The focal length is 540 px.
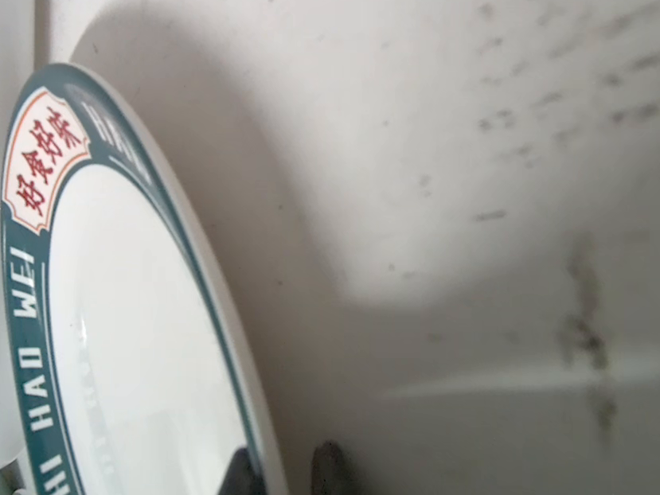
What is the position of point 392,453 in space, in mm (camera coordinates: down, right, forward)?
(29, 9, 91)

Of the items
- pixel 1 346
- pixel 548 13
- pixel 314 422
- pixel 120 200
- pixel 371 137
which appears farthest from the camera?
pixel 1 346

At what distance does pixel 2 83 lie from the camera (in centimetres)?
16.5

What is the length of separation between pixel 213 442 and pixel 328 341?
49 millimetres

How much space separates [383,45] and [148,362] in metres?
0.110

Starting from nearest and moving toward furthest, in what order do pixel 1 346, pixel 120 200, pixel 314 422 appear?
pixel 314 422, pixel 120 200, pixel 1 346

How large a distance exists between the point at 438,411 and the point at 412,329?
0.011 m

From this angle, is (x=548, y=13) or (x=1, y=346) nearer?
(x=548, y=13)

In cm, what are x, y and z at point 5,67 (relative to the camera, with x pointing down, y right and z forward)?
(-5.5, -10.7, 16.3)

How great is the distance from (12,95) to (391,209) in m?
0.155

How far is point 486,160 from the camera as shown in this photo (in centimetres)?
6.5

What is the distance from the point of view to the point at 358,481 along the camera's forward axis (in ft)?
0.326

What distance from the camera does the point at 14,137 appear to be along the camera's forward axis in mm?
154

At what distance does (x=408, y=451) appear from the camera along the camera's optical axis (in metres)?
0.088

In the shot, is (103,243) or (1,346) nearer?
(103,243)

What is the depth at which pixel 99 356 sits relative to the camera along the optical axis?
177mm

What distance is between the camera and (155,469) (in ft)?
0.536

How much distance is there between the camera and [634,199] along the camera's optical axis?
5.6 cm

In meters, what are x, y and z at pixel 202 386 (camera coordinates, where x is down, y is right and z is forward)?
(0.028, -0.029, 0.125)

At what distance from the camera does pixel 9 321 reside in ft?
0.662

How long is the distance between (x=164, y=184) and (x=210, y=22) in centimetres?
3.1

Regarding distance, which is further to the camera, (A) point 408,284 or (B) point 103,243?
(B) point 103,243
